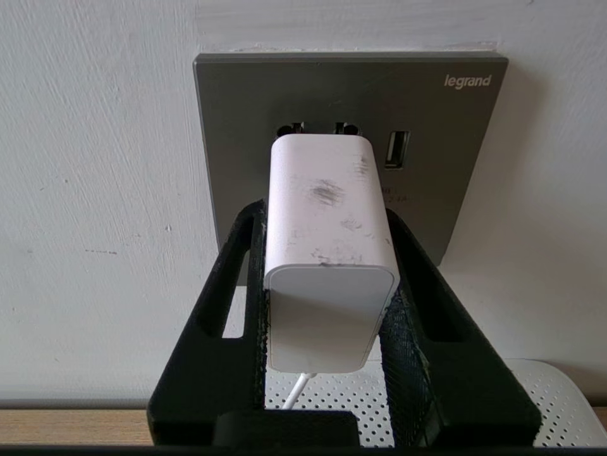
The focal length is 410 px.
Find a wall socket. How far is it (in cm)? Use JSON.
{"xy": [446, 159], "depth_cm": 13.9}
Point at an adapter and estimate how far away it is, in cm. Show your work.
Pixel: (324, 216)
Edge pixels: (265, 260), (396, 260)
Apparent span = 396 - 265 = 131 px
True span ≈ 3.0 cm
Distance from the camera = focal length × true span / apparent span = 410 × 3.0 / 131 = 9.4 cm
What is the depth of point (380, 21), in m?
0.120
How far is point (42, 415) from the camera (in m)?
0.260
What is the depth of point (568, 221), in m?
0.163
